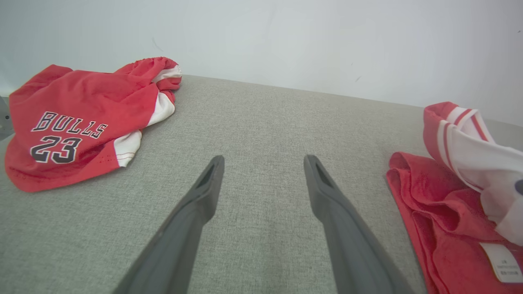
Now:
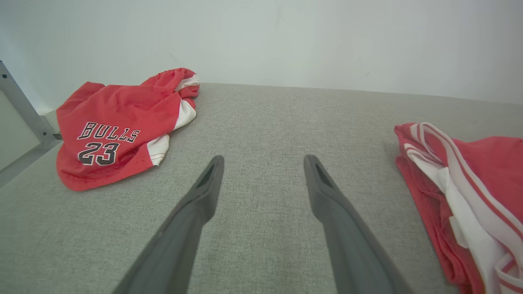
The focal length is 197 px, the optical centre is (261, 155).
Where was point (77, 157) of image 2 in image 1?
[30, 153]
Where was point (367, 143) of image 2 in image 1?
[356, 153]
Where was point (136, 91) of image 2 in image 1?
[107, 79]
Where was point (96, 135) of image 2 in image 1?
[55, 128]
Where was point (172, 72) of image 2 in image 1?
[151, 61]
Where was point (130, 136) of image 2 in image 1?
[95, 131]
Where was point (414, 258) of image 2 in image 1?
hidden
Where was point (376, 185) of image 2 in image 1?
[364, 200]
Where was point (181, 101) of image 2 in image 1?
[159, 94]
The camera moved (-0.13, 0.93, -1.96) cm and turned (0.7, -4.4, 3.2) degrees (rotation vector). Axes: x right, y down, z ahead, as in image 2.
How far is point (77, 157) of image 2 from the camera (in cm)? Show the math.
Match in image 1: (30, 153)
Lens distortion: too large to triangulate
Depth by eye ≈ 20.3 cm
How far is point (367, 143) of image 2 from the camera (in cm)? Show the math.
Match in image 1: (356, 153)
Lens distortion: small
Corrected for the turn = (356, 153) rotated by (-0.7, 4.4, -3.2) degrees = (375, 149)
Shift in x = 375 - 367 = 8 px, too small to triangulate
Depth by eye ≈ 25.1 cm
